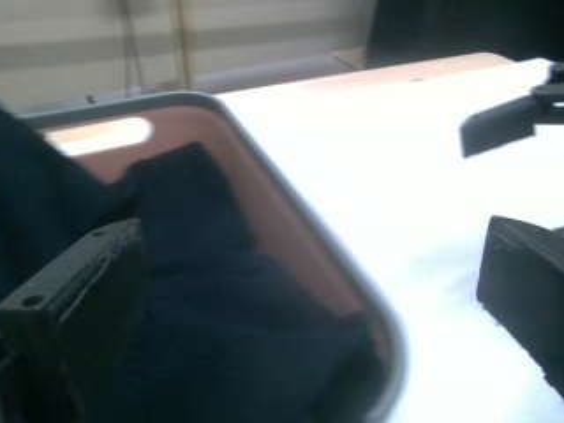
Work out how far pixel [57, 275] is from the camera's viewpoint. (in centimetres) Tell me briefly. Around 7.0 centimeters.
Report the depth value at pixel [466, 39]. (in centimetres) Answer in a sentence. It's 144.1 centimeters away.
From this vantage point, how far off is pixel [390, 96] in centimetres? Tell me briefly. Roughly 53.4 centimeters from the viewpoint.
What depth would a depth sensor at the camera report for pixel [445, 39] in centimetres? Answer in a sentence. The camera is 149.7 centimeters from pixel [445, 39].
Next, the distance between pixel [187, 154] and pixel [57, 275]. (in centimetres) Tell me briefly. Roughly 25.0 centimeters.
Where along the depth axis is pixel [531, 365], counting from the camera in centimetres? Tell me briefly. Looks like 24.3 centimeters.
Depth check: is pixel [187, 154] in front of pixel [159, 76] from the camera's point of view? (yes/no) Yes.
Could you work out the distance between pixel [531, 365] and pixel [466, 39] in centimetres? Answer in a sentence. The distance is about 150.8 centimeters.
